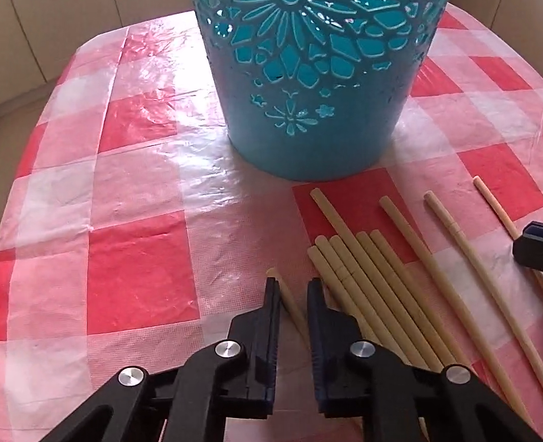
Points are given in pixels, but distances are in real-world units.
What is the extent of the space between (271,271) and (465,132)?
0.536 feet

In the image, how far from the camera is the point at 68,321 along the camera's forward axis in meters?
0.121

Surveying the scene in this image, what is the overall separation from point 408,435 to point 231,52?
127 millimetres

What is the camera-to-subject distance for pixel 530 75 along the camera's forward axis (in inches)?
8.90

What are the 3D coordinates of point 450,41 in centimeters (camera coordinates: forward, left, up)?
(24.9, -18.5, 18.7)

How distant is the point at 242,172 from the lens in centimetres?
16.6

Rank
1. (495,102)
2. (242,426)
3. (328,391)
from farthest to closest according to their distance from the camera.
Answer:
(495,102)
(242,426)
(328,391)

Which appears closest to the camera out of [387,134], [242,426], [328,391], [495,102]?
[328,391]

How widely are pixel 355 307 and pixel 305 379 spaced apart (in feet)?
0.122

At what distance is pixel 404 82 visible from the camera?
11.5 centimetres

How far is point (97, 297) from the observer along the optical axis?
5.07 inches

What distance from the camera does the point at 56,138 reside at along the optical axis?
0.187 m

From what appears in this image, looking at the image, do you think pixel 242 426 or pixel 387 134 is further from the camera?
pixel 387 134

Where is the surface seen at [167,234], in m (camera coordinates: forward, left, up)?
(0.147, 0.051, -0.007)

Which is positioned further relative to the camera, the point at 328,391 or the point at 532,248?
the point at 532,248

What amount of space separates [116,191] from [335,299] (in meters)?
0.129

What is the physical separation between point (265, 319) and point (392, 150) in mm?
129

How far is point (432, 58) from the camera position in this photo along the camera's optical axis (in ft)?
0.751

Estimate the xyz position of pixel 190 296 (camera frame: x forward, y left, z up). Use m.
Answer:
(0.131, 0.035, -0.033)

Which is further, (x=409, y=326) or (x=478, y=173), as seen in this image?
(x=478, y=173)

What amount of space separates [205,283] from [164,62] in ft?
0.642

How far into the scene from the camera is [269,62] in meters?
0.101

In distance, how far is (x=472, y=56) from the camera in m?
0.235
